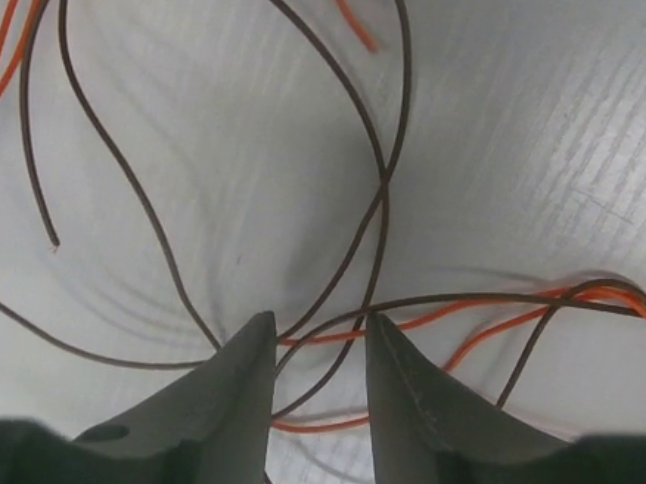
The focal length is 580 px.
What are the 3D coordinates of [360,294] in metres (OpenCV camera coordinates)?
(0.010, 0.014, 0.153)

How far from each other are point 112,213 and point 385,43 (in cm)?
8.9

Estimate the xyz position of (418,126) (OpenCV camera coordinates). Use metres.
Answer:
(0.023, -0.027, 0.138)

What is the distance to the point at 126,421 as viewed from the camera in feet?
0.265

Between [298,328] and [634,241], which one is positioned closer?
[634,241]

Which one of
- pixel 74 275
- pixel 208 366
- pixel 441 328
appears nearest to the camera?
pixel 208 366

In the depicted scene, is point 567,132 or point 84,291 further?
point 84,291

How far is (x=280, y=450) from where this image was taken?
0.575 feet

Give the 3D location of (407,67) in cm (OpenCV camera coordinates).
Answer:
(2.0, -4.0, 13.4)

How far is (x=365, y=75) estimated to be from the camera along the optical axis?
13.7 cm

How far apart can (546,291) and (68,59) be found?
0.453 ft

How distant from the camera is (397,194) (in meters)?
0.143

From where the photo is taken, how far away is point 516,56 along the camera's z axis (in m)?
0.128

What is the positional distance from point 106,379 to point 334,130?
0.110 metres

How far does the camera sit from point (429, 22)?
131mm

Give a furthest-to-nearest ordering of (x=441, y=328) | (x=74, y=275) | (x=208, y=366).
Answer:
1. (x=74, y=275)
2. (x=441, y=328)
3. (x=208, y=366)

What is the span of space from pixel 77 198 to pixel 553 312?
134 millimetres

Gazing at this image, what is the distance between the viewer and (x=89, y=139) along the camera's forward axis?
16.0cm

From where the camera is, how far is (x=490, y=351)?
0.149m

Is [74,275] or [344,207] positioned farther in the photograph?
[74,275]

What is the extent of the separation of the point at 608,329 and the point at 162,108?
0.413 ft

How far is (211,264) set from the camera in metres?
0.162

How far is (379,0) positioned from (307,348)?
0.092 meters
